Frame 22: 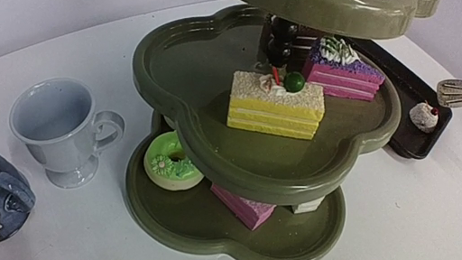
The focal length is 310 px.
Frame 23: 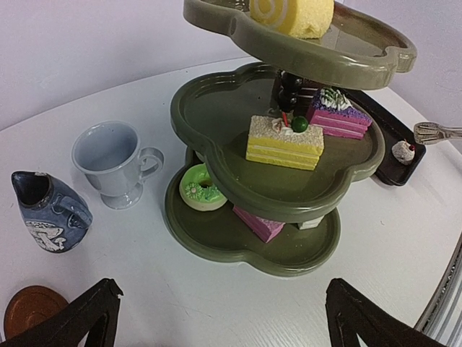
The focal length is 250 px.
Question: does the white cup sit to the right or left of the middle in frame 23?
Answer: left

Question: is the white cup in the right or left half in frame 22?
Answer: left

